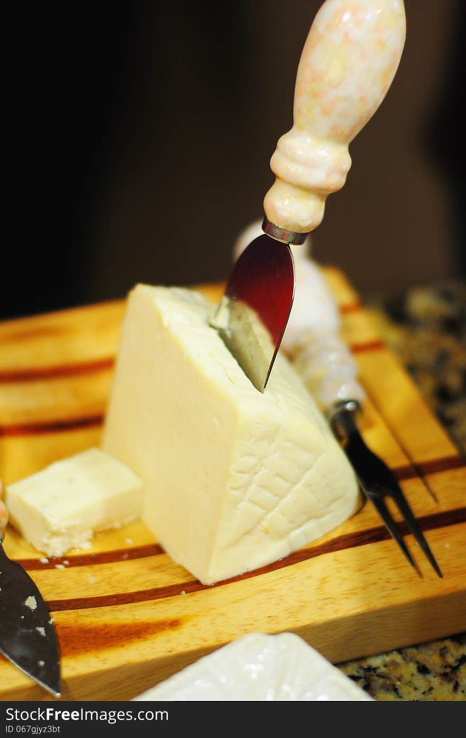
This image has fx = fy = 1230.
### Judging by the image, how wide do you think the knife blade near column 257, row 307 is? Say it as you would aloud.
one inch

### The cheese chunk near column 220, row 442 width? Say it as you would aloud.
three inches

### What distance separates the cheese fork from the camera? Say it as you would aloud.
eighteen inches

